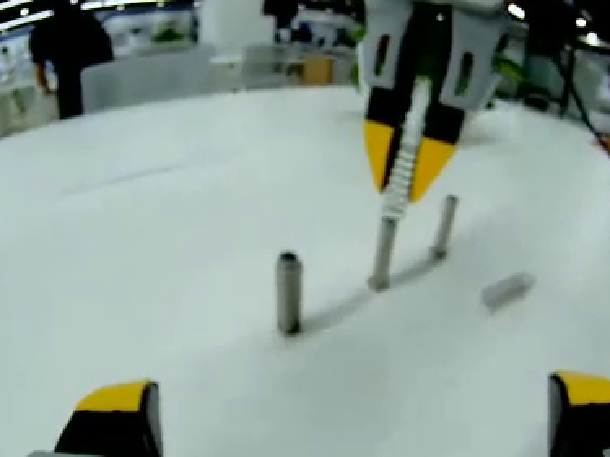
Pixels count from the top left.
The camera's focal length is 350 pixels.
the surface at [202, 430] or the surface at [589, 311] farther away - The surface at [589, 311]
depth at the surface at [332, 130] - 663 mm
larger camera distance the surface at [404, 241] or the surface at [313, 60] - The surface at [313, 60]
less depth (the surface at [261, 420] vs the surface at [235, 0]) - The surface at [261, 420]
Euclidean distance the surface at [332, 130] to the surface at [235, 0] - 4612 mm
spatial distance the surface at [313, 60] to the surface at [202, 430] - 4089 mm
